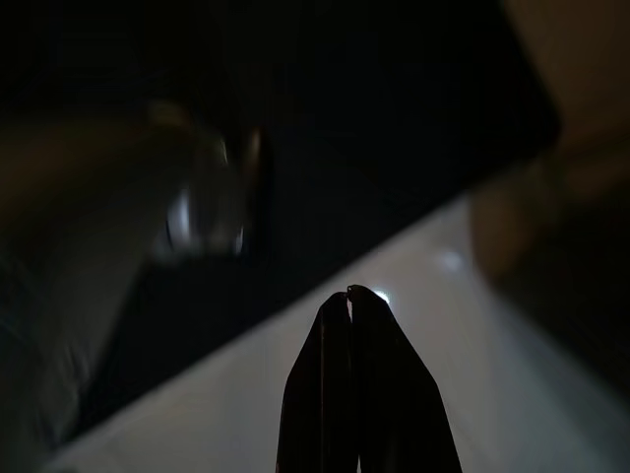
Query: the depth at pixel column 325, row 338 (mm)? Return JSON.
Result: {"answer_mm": 80}
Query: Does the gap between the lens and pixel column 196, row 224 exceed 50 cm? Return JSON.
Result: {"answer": false}
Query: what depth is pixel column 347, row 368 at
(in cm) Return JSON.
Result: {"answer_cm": 7.5}
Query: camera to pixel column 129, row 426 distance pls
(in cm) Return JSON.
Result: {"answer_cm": 85.9}
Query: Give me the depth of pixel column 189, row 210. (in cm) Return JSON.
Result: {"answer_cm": 30.7}
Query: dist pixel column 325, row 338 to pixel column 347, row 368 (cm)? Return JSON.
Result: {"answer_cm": 0.8}
